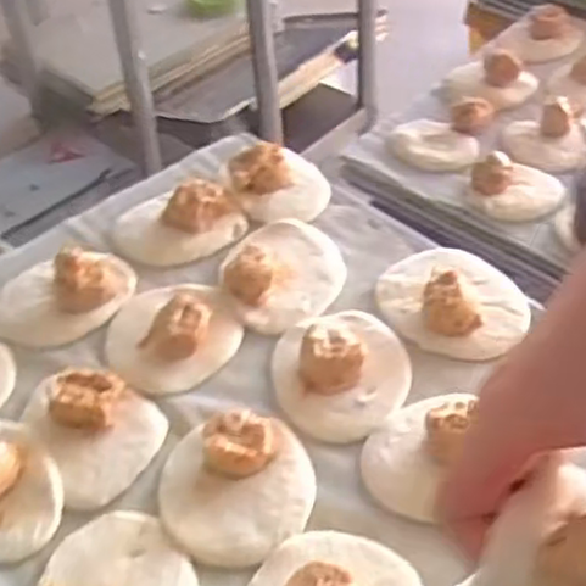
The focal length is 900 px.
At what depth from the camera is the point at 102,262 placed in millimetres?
657

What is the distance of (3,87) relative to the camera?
94.29 inches

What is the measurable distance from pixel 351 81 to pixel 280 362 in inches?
66.75

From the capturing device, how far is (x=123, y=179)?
6.622ft

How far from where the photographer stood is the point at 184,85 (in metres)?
2.199

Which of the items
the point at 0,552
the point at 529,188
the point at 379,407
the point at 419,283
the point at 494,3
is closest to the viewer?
the point at 0,552

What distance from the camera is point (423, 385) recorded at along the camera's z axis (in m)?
0.575

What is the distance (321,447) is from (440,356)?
0.346 ft

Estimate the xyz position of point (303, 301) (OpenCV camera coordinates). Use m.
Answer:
(0.008, 0.006, 0.628)

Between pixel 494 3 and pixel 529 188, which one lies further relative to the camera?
pixel 494 3

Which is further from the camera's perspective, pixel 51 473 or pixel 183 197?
pixel 183 197

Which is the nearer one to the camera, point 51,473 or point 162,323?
point 51,473

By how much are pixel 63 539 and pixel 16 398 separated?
11.6 cm

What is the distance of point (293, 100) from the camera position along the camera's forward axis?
203.6 centimetres

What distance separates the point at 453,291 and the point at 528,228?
0.834 ft

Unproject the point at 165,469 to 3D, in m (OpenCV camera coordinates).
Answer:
(-0.076, 0.106, 0.540)

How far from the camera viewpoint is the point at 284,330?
0.621 m

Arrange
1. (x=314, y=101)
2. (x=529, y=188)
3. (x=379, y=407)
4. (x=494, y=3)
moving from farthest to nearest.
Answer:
(x=314, y=101), (x=494, y=3), (x=529, y=188), (x=379, y=407)

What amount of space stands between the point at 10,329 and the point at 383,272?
0.869 feet

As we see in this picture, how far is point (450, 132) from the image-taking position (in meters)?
0.907

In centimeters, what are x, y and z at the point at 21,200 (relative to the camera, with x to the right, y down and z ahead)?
(-60.0, -20.5, 201.9)

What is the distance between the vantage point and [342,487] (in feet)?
1.739

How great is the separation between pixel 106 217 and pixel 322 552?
0.339 meters
